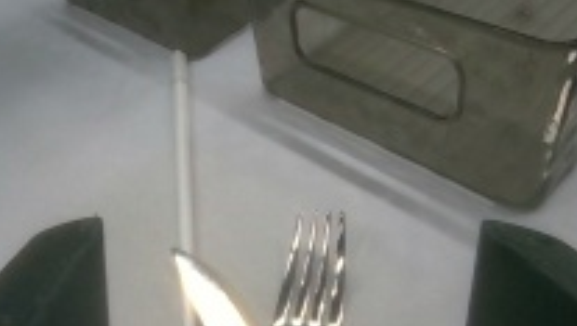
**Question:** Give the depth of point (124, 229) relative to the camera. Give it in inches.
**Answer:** It's 10.3 inches away.

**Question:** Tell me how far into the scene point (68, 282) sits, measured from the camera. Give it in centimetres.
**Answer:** Around 7.8 centimetres.

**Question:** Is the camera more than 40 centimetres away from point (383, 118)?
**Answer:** No.

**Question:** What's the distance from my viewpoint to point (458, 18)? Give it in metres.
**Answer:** 0.212 metres from the camera.

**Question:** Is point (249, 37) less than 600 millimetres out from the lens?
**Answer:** Yes.

